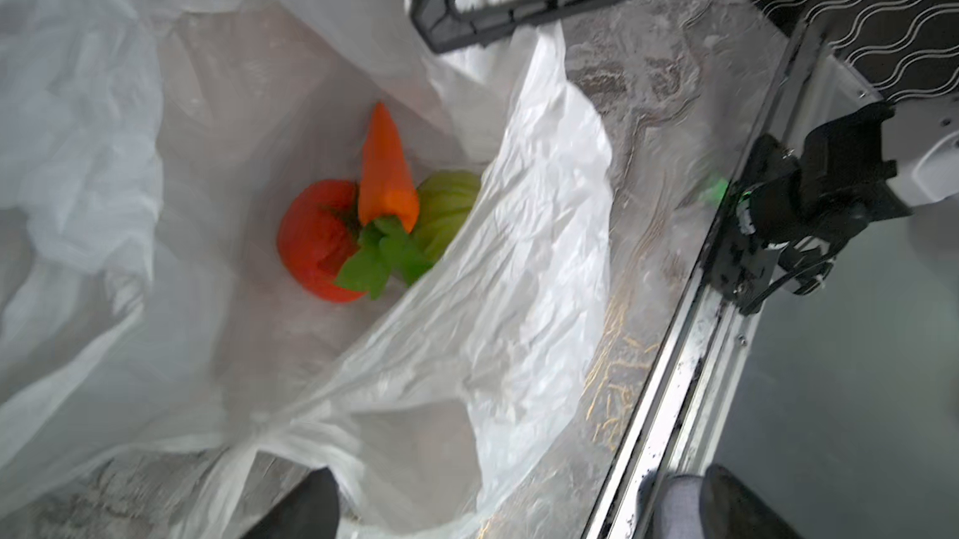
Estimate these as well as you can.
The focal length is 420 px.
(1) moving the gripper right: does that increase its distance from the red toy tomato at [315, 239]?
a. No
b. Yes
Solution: b.
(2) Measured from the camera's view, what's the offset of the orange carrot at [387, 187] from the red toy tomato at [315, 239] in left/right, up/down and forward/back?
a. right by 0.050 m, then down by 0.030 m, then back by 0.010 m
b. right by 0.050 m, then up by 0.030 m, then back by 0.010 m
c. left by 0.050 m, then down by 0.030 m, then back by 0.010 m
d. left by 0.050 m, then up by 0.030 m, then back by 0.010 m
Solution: b.
